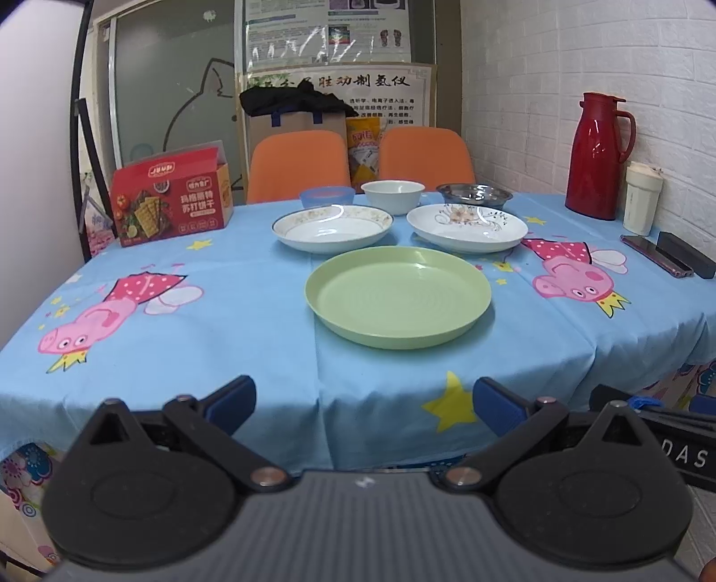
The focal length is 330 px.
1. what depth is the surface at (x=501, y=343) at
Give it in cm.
approx. 26.0 cm
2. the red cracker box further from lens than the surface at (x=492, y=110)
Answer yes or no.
no
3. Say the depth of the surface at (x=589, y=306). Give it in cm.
approx. 30.3 cm
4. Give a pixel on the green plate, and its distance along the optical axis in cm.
(x=399, y=296), 32.9 cm
